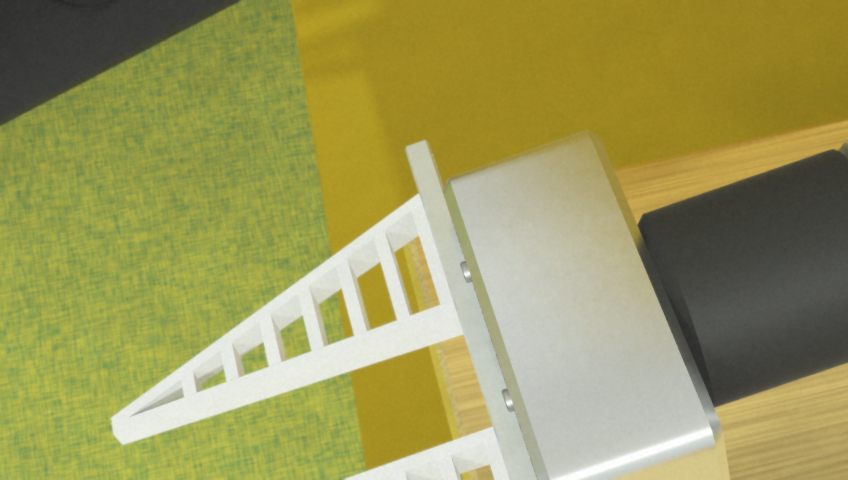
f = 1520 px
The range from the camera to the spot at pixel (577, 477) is 30cm.
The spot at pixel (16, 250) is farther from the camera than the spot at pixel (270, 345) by 112cm.
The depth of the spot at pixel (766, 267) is 32cm.
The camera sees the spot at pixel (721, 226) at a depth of 32cm.
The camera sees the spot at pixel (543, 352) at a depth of 31cm.
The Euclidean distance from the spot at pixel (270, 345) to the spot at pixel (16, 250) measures 118cm.
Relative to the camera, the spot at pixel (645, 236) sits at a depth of 33cm.
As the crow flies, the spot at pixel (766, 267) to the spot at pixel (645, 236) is 3cm.
